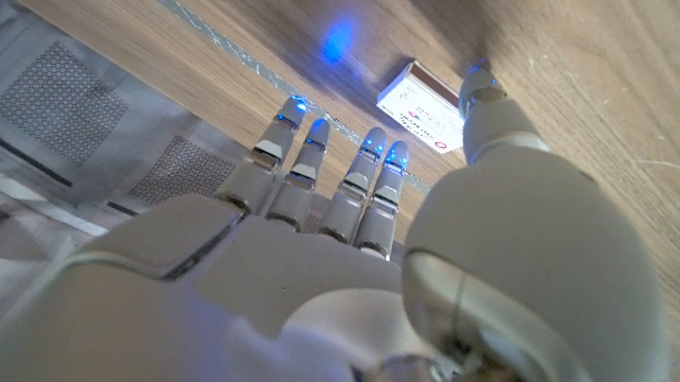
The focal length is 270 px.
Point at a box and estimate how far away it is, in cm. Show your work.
Location: (419, 101)
Opposite edges: (411, 131), (448, 85)
Span in pixels = sqrt((448 - 411)**2 + (131 - 85)**2) = 59 px
Real span ~ 3.4 cm
Distance = focal length * real span / span in pixels = 270 * 3.4 / 59 = 15.6 cm
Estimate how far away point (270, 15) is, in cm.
15.9
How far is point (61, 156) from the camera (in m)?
0.355
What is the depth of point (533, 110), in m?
0.134
